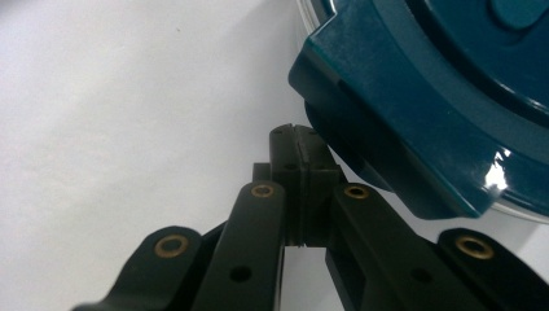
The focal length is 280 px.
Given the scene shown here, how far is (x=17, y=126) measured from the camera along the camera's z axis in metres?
0.11

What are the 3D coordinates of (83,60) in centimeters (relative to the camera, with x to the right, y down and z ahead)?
(-7.8, -3.9, 11.4)

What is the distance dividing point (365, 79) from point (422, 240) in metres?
0.04

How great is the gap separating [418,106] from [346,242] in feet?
0.13

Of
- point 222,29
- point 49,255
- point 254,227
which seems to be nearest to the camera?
point 254,227

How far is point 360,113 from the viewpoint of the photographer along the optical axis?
0.08 meters

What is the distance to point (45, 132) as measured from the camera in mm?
109

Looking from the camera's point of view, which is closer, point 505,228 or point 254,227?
point 254,227

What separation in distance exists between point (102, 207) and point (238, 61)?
8.1 centimetres

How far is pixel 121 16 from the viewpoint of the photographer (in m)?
0.12

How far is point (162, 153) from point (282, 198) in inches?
2.45

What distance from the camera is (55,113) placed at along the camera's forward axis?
11.0 centimetres

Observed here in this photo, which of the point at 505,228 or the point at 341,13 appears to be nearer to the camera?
the point at 341,13

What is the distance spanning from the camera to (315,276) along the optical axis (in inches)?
4.49

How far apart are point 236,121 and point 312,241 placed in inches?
2.35

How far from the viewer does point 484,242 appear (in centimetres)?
6.1

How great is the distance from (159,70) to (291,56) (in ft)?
0.19

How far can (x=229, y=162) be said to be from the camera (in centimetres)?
11.6

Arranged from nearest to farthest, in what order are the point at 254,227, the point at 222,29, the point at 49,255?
1. the point at 254,227
2. the point at 49,255
3. the point at 222,29

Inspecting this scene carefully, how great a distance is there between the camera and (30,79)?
11.1 cm

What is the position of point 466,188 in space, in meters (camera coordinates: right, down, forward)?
(0.049, 0.008, 0.070)

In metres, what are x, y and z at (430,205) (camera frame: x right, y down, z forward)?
(0.044, 0.014, 0.078)

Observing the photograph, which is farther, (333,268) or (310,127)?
(310,127)
